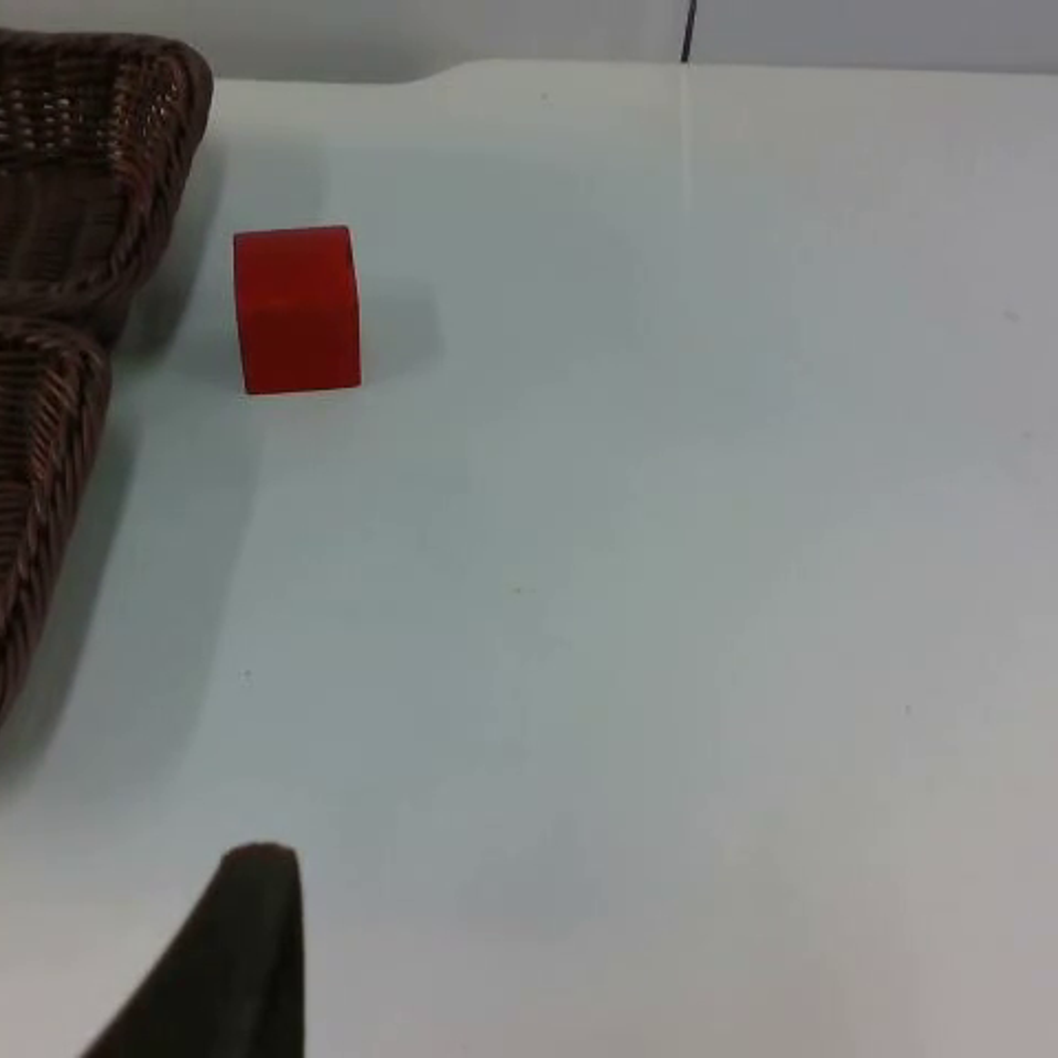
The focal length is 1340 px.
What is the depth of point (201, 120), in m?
0.612
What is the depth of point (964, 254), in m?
0.620
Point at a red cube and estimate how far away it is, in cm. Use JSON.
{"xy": [296, 309], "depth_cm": 54.0}
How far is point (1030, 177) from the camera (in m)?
0.656
